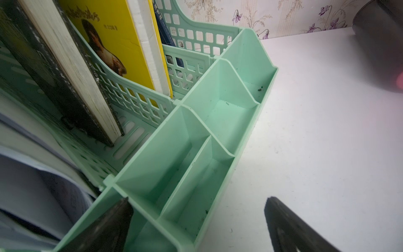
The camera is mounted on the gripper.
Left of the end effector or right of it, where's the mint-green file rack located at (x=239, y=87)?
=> Right.
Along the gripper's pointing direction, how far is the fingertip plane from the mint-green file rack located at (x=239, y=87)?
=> Roughly 12.1 cm.
